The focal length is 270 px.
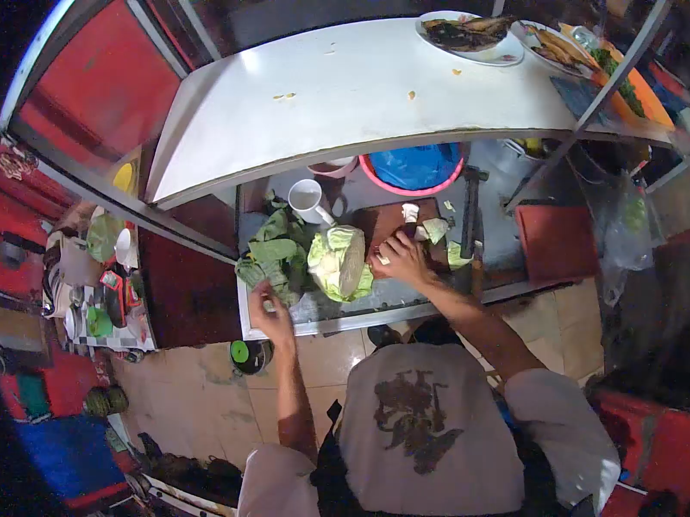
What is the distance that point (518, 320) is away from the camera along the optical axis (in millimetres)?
1339

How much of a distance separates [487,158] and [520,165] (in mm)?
105

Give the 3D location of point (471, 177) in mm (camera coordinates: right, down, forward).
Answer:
(330, -216, 623)

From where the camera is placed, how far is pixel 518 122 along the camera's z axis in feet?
0.949

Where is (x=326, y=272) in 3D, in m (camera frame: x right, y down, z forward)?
(-0.037, 0.028, 0.540)

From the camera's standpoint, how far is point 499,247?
566 mm

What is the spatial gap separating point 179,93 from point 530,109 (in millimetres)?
685

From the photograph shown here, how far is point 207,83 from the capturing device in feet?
1.345

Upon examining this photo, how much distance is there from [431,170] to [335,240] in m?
0.262

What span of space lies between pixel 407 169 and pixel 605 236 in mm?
589

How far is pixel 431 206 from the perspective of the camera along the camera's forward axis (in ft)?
2.043

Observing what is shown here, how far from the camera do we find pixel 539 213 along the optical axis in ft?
1.782

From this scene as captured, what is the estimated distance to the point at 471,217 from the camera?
567 mm

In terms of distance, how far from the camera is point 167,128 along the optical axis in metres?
0.396

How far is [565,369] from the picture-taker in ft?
3.726

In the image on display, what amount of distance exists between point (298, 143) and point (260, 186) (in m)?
0.436

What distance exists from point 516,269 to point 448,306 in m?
0.241

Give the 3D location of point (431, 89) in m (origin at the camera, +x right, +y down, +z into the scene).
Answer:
(0.120, -0.251, 0.321)
